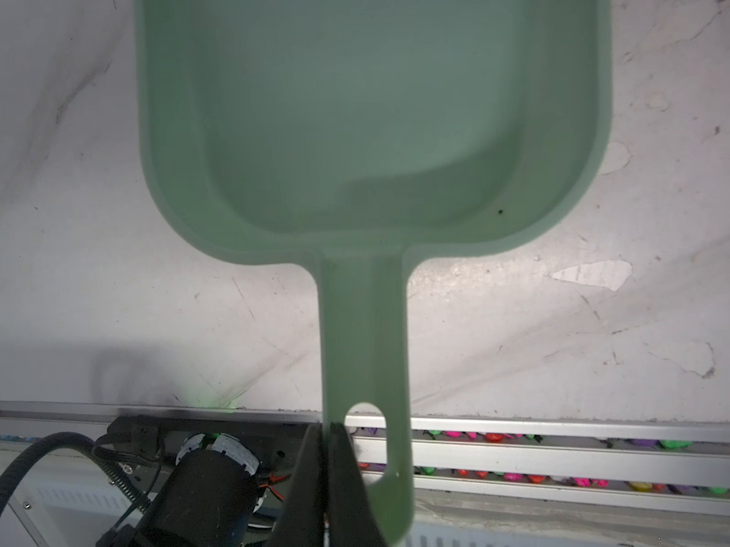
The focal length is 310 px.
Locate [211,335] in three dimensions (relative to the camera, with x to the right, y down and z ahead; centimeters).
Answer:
(-9.9, 3.7, 18.8)

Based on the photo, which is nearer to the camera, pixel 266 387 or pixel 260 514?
pixel 266 387

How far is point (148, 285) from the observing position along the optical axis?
18.0 centimetres

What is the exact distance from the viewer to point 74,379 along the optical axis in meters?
0.22

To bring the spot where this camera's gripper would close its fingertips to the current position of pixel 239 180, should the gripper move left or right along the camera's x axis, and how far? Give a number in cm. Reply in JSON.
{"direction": "left", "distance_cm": 4.3}

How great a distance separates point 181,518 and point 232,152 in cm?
16.2

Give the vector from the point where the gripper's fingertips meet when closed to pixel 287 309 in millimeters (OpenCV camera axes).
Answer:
(-33, -30, 82)

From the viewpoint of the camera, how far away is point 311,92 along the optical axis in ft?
0.42

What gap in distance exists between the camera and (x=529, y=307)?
0.16 metres

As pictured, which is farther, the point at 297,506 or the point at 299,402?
the point at 299,402

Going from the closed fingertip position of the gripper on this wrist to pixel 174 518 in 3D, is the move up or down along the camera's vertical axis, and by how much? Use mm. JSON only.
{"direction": "down", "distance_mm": 57}

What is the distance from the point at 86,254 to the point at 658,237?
0.30 meters

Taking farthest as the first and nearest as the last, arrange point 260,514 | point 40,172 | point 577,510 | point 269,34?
point 260,514 → point 577,510 → point 40,172 → point 269,34

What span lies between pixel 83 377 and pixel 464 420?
28.1 centimetres

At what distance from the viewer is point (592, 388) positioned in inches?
6.80

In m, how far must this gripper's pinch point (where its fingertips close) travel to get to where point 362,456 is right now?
0.14

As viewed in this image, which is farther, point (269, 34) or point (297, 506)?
point (269, 34)

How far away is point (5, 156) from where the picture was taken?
0.16m

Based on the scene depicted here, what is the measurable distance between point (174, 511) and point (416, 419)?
0.14 metres

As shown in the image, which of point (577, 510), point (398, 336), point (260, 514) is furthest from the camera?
point (260, 514)

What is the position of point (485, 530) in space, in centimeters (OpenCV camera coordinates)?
(7.9, 16.1, 22.0)

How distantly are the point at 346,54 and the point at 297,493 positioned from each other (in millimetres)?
142

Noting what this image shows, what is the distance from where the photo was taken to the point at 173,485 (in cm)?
16.7

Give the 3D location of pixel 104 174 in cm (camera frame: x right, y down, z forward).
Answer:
(-14.7, -5.3, 15.7)

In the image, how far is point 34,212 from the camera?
6.70 inches

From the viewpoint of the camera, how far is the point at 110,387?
218 millimetres

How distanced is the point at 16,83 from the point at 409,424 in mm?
248
